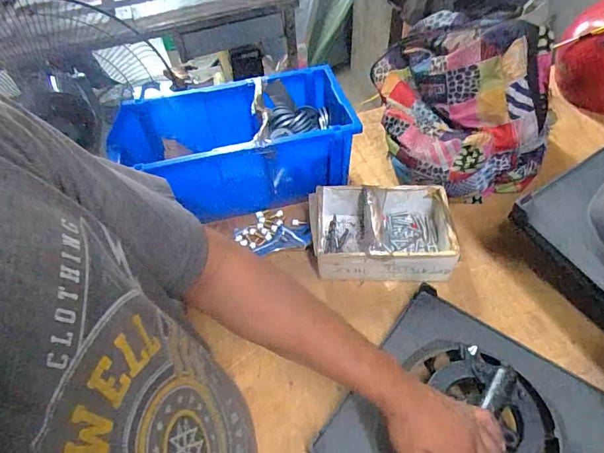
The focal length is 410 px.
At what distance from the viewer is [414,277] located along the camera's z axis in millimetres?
671

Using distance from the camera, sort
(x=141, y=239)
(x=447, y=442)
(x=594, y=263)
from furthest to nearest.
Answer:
(x=594, y=263), (x=447, y=442), (x=141, y=239)

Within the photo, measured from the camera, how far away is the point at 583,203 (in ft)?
1.751

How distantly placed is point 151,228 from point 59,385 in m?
0.146

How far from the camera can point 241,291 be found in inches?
15.85

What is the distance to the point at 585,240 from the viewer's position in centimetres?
51.4

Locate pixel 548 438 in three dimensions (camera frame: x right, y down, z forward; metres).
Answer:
(0.296, 0.255, 0.495)

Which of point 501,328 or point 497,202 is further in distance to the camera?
point 497,202

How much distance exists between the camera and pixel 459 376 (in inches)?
20.39

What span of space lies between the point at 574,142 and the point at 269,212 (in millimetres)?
675

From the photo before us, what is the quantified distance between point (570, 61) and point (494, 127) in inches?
16.66

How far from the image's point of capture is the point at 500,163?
705 mm

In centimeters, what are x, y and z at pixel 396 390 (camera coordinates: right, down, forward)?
(9.7, 17.0, 42.6)

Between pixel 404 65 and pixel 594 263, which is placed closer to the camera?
pixel 594 263

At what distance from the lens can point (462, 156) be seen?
69.2 centimetres

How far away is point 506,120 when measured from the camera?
0.657m

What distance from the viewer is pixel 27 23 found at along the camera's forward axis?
148.1 cm

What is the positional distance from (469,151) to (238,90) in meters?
0.426

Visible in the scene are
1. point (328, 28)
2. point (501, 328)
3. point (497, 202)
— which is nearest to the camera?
point (501, 328)

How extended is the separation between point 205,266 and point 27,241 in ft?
0.599

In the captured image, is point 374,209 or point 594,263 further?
point 374,209

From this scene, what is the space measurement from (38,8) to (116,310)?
1.669m

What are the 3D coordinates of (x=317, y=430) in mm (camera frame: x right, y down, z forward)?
(21, 271, 547)
